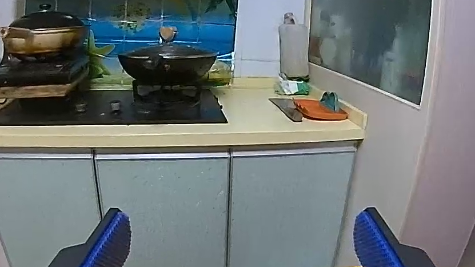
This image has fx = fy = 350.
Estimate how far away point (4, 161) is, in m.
0.815
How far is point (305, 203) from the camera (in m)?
1.035
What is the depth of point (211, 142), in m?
0.913
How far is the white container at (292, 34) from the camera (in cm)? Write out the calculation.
Physical span ~ 25.0 cm
Edge pixels: (293, 17), (293, 78)
Span in the image = 78 - 17 = 61 px
Distance from the camera = focal length * physical span / span in the image = 350 * 25.0 / 61 = 143.4 cm
